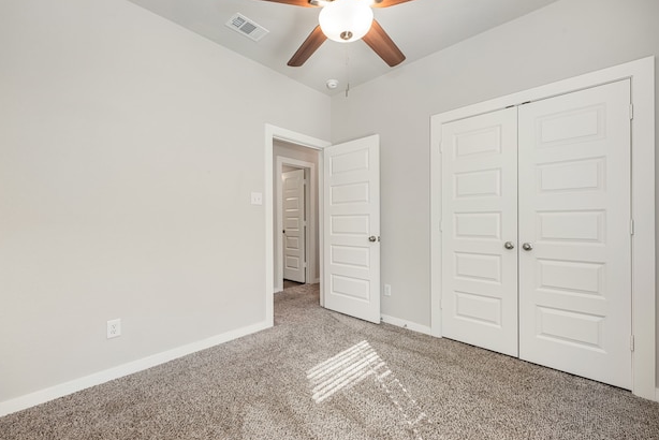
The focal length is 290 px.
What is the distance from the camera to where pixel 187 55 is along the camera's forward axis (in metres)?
2.45

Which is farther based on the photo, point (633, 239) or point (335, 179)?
point (335, 179)

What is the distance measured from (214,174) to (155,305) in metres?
1.17

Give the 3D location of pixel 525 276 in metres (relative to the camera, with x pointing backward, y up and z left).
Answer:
(-2.25, -0.44, -1.52)

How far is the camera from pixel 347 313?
3.35 m

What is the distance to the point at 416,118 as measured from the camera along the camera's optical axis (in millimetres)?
2874

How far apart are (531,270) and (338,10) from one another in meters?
2.23

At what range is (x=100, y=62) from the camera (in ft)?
6.58

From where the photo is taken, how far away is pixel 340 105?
3574mm

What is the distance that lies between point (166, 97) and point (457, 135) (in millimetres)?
2480

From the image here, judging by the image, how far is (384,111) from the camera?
3128 millimetres

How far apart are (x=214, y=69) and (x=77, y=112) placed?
114 cm

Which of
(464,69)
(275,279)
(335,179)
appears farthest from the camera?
(275,279)

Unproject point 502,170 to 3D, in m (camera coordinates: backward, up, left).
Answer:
(-2.35, 0.41, -1.41)

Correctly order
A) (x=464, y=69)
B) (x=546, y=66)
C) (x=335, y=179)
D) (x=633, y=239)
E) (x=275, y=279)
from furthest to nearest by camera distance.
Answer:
(x=275, y=279)
(x=335, y=179)
(x=464, y=69)
(x=546, y=66)
(x=633, y=239)

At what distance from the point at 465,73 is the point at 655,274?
198 centimetres

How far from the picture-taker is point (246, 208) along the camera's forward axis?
9.26 ft

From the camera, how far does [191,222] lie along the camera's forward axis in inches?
96.7

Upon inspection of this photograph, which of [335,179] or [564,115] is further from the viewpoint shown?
[335,179]

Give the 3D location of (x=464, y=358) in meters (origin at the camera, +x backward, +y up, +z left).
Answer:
(-2.30, -1.10, -1.07)

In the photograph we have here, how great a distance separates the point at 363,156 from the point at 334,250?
3.77 feet

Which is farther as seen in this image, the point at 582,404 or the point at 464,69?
the point at 464,69

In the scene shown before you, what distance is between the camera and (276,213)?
15.5 ft
